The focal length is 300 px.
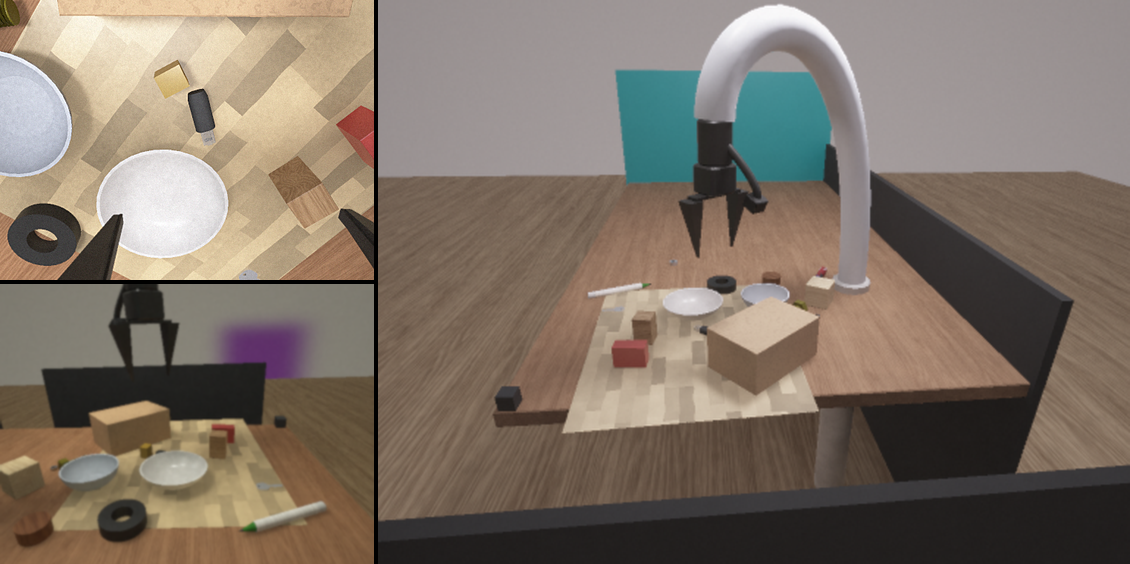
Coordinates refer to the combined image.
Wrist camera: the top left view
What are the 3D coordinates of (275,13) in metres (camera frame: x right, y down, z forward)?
(0.050, -0.072, 0.174)

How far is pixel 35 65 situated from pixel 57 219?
0.154m

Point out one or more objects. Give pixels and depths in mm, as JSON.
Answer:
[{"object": "bowl", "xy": [164, 203], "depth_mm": 312}, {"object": "block", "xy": [171, 79], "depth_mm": 239}, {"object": "plug", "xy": [202, 115], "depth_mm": 266}]

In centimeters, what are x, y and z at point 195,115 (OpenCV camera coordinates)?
(0.8, -2.2, 26.6)

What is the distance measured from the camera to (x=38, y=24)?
242 millimetres

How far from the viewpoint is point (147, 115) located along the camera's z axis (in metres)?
0.278

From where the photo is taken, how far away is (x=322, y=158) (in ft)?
1.010

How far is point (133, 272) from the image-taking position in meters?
0.354

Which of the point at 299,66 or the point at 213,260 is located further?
the point at 213,260

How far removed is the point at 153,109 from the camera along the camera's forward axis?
0.276m

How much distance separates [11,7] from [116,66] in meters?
0.086

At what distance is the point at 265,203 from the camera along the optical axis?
326mm

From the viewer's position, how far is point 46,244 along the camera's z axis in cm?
32.0

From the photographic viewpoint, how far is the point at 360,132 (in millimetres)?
262

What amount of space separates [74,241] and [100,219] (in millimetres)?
52

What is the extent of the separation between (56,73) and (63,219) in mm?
146
